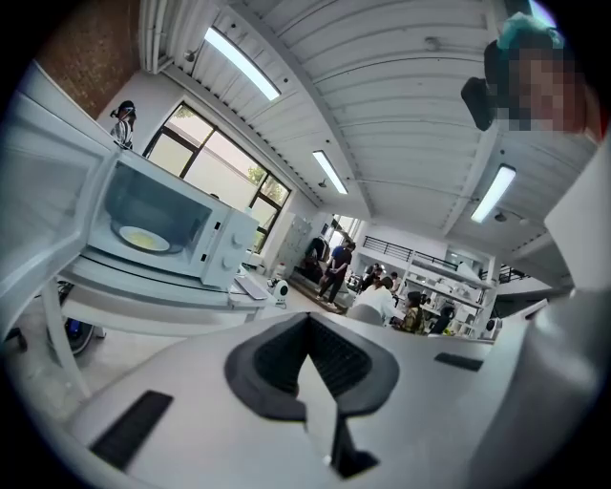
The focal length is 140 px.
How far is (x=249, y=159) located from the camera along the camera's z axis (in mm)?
2739

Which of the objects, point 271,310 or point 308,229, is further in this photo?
point 308,229

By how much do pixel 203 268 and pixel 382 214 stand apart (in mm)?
3630

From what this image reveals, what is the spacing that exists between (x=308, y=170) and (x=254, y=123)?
4.772 ft

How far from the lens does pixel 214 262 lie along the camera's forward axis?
0.332 meters

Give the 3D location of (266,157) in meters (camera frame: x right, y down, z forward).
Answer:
(-0.881, -1.829, 2.777)

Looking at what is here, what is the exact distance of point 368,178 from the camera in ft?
7.577

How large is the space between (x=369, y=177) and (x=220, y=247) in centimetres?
260.9

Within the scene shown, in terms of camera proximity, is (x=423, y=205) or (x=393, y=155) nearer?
(x=393, y=155)

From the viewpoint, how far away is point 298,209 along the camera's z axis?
3.805 metres

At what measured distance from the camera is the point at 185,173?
1925 millimetres

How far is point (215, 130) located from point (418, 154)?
3348 millimetres

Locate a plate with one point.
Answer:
[146, 238]

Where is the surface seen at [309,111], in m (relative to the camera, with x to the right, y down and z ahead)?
(0.028, -1.731, 1.515)

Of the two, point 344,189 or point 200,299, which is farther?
point 344,189

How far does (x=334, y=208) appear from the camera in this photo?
156.64 inches

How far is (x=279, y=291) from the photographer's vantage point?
1.978m

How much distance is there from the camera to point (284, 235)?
10.558 ft
